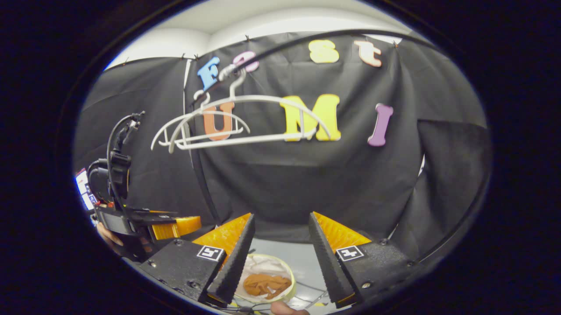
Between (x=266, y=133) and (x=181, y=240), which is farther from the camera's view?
(x=266, y=133)

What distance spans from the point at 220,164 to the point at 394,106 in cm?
127.2

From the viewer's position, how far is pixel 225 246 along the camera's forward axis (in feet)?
0.264

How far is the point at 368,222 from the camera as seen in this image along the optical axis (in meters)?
0.823

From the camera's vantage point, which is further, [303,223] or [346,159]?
[303,223]

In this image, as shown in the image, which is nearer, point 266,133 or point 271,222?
point 266,133

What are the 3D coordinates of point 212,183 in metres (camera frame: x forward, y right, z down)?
(1.022, -0.554, 0.204)

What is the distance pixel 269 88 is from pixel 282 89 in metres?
0.080

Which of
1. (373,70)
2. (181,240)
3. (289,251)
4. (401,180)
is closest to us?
(181,240)

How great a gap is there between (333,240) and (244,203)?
3.334 ft

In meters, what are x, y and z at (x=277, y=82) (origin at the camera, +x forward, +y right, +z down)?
(0.761, -0.029, -0.560)

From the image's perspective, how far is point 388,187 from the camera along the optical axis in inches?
29.04

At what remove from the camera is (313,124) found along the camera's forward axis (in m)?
0.766

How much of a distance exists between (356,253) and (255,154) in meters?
0.863

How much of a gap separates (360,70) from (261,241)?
5.573 ft

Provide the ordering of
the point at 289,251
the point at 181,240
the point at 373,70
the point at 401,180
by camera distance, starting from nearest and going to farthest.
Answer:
the point at 181,240 → the point at 373,70 → the point at 401,180 → the point at 289,251

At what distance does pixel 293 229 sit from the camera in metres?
1.007

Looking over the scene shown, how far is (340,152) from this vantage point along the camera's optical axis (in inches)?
30.34

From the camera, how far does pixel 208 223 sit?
91.8 cm

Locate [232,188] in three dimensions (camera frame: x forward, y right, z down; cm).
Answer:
(99.0, -36.2, 23.0)

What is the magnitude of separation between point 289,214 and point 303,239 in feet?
1.090

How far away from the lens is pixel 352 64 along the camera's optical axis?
0.619m

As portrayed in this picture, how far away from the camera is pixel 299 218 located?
95.8cm
